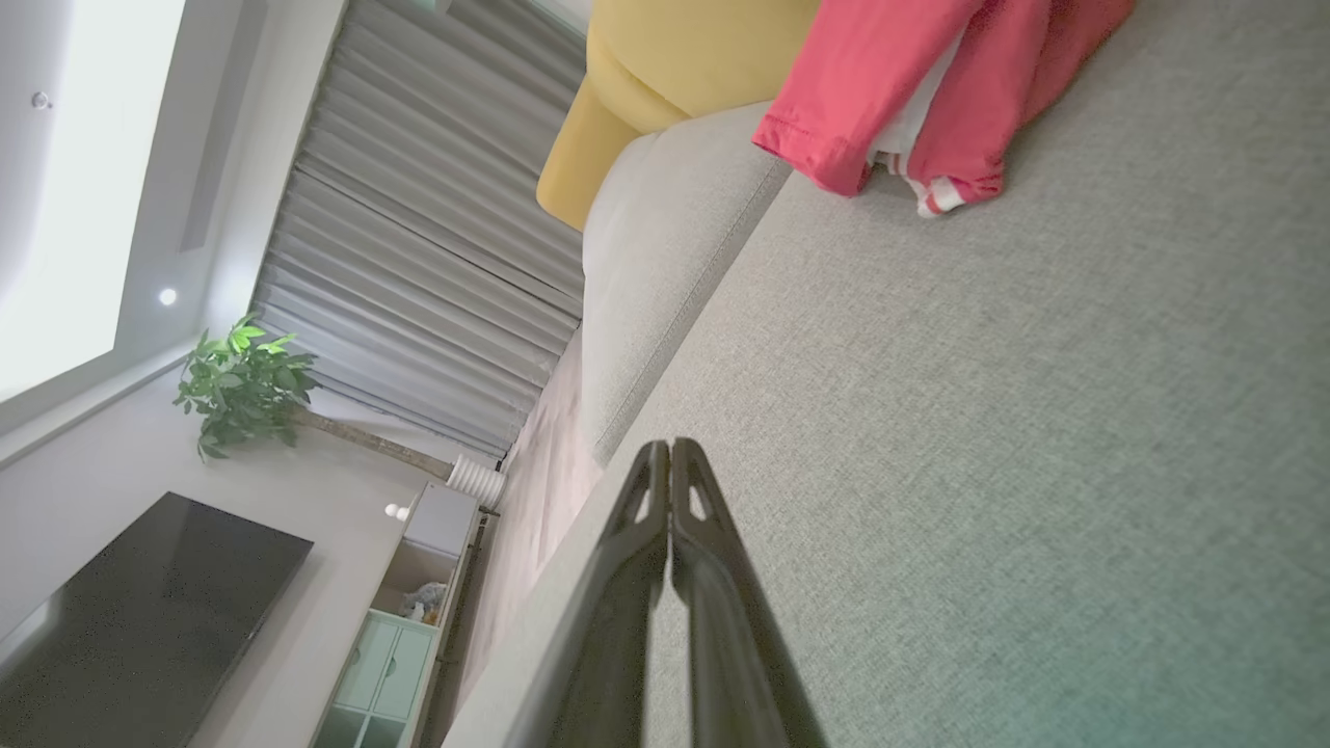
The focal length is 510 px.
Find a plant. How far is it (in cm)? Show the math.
Position in the image: (243, 383)
Opposite edges: (234, 324), (256, 442)
Apparent size = √((256 − 234)² + (442 − 324)²) = 120 px
Real size ≈ 69.2 cm
Depth = focal length × real size / apparent size = 510 × 69.2 / 120 = 294.1 cm
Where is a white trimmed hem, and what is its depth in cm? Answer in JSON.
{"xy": [904, 132], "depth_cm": 19.9}
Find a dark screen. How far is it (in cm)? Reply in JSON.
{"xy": [134, 613], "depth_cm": 190.5}
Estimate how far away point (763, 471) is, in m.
0.232
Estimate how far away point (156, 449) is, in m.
2.610
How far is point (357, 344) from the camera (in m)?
3.643
